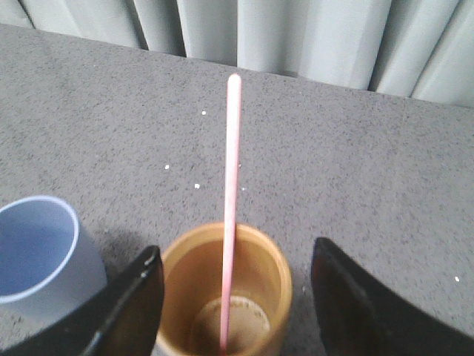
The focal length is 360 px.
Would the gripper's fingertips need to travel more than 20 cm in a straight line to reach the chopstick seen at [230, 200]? No
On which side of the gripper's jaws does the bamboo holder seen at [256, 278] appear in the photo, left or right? right
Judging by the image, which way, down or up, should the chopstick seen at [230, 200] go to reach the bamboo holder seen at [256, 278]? down
